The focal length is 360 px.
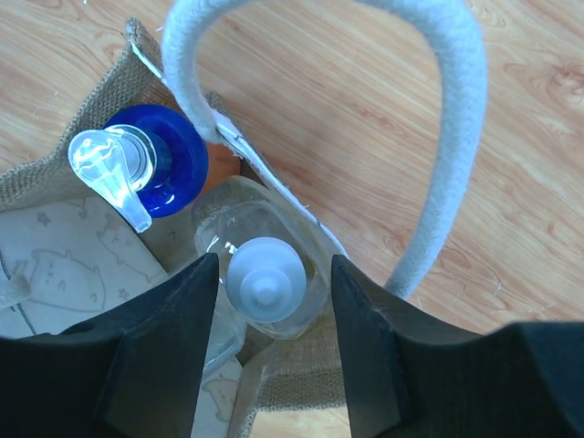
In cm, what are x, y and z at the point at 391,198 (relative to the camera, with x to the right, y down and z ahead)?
(8.9, -1.6, 30.7)

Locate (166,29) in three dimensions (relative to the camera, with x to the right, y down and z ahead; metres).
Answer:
(-0.034, -0.052, 0.097)

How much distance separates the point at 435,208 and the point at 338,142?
8.18 inches

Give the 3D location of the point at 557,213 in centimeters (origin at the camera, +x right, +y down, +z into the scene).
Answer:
(23.6, -0.2, 30.8)

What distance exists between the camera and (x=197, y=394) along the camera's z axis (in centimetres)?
11.8

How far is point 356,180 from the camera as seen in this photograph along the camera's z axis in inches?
12.03

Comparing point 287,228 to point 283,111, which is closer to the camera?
point 287,228

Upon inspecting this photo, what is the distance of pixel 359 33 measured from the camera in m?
0.29

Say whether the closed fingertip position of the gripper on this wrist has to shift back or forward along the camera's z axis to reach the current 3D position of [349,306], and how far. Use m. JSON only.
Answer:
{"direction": "back", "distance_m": 0.041}

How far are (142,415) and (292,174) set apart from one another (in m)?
0.24

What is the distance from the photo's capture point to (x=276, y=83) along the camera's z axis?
11.65 inches

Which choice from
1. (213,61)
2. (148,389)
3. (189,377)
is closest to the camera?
(148,389)

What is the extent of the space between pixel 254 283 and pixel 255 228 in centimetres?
3.7

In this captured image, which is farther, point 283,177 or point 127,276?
point 283,177

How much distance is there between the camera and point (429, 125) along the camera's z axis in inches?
11.78

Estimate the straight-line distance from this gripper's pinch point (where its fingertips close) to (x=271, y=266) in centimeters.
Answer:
2.6

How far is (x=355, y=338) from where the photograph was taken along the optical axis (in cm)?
9.9

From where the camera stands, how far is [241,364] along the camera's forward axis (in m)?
0.32

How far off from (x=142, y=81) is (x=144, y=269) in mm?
171

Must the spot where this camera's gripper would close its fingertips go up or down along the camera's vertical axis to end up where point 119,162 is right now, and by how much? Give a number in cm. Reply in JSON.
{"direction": "up", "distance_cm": 3.9}

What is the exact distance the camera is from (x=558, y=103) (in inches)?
11.66

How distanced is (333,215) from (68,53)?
0.858 feet

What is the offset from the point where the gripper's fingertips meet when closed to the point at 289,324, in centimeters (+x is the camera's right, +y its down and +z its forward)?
(0.7, 3.0, 1.3)

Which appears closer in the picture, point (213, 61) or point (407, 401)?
point (407, 401)

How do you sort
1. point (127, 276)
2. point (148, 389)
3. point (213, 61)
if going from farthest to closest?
point (213, 61)
point (127, 276)
point (148, 389)

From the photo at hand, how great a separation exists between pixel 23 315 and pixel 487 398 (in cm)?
22.0

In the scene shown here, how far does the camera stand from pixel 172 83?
11.3 cm
